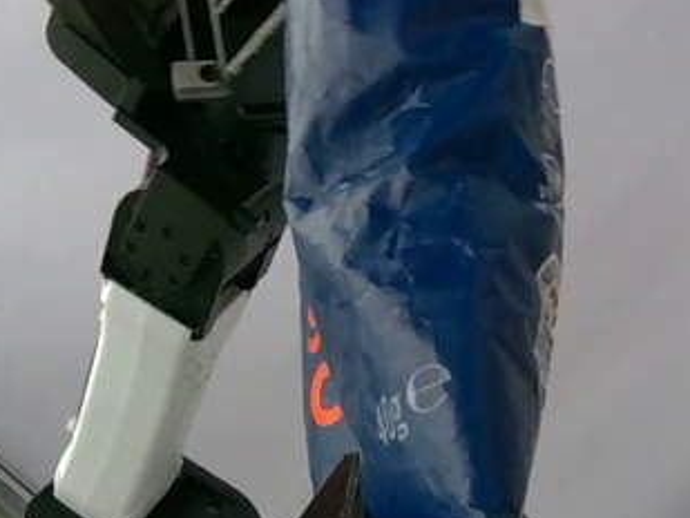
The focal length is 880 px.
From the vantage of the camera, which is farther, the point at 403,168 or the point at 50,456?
the point at 50,456

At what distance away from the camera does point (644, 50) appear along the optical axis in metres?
0.767

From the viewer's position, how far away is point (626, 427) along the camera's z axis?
0.797 m

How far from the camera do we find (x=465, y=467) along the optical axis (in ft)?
0.313

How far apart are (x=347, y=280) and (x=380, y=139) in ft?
0.059

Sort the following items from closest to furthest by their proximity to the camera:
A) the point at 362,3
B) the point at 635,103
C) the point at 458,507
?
the point at 458,507
the point at 362,3
the point at 635,103

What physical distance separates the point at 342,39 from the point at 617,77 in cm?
70.8

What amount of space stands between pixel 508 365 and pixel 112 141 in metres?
0.732

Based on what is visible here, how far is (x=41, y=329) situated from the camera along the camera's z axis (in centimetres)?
80.6

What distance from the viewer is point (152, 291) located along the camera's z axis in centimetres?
40.9

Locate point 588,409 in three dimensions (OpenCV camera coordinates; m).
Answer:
(0.229, 0.141, 0.796)

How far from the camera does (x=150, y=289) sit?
40.9cm

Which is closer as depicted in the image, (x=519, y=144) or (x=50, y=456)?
(x=519, y=144)

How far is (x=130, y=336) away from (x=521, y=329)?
1.151 ft

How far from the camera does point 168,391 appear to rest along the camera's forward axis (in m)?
0.444

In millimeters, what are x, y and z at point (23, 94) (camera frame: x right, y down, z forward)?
(-271, -137, 788)

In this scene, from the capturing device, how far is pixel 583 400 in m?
0.796

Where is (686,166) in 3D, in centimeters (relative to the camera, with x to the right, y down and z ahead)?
(30.7, -8.3, 77.4)

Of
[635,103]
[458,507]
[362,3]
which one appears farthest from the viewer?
[635,103]

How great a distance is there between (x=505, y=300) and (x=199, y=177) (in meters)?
0.288

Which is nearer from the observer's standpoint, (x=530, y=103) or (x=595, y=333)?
(x=530, y=103)

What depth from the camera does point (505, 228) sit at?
4.10 inches
